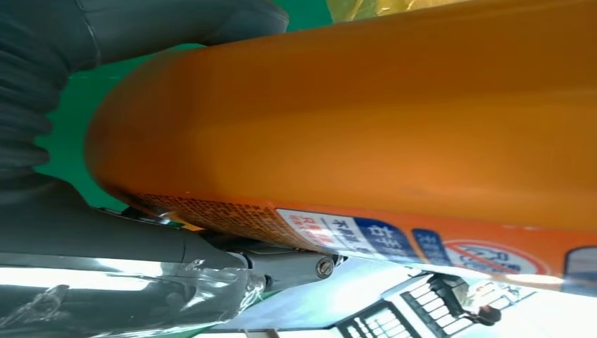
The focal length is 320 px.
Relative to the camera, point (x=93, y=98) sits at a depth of 19.8 cm.
